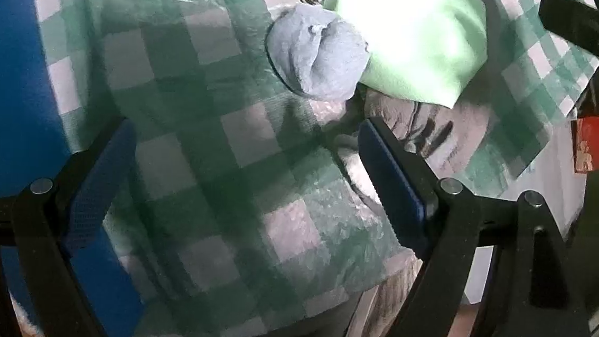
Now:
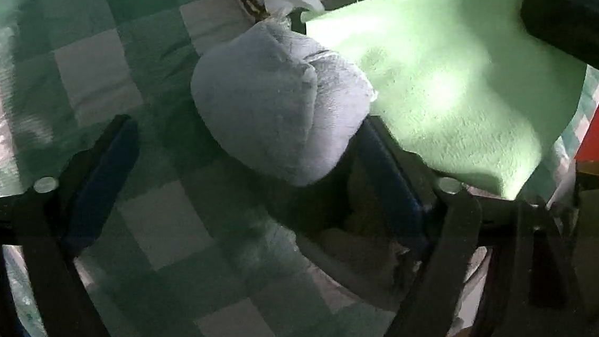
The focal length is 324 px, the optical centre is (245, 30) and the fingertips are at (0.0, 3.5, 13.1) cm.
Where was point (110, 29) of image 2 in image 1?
[221, 7]
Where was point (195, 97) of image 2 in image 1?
[268, 49]
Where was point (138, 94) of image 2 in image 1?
[238, 47]
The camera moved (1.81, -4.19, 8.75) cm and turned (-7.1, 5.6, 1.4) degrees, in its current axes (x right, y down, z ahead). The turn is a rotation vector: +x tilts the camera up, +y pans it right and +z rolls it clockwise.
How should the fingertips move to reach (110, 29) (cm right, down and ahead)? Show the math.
Match in image 1: (221, 7)
Lens distortion: too large to triangulate
Depth ≈ 12.7 cm
Right of the camera ≈ -5.6 cm
Down from the camera ≈ 0.0 cm
From the fingertips = (right, down, depth) − fingertips = (-5.6, 0.0, 12.7) − (0.0, 3.5, 13.1) = (-5.6, -3.5, -0.4) cm
Between the fingers? no
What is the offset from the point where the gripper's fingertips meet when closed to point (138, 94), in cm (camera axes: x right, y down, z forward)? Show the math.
Match in image 1: (238, 47)
Lens distortion: small
Without the rotation = (238, 47) rotated by (7.1, -5.6, -1.4) degrees = (206, 7)
Disparity in y = 7 − 94 = -87 px
Pixels from centre = 7 − 30 = -23 px
Depth = (focal length × move down − pixels from centre × move ahead) / disparity = (324 × (-4.19) − (-23) × 8.75) / (-87) = (-1357.56 − (-201.25)) / (-87) = -1156.31 / (-87) = 13.3 cm
Right of the camera ≈ -4.6 cm
Down from the camera ≈ 2.7 cm
From the fingertips = (right, down, depth) − fingertips = (-4.6, 2.7, 13.3) − (0.0, 3.5, 13.1) = (-4.6, -0.8, 0.2) cm
Between the fingers? maybe
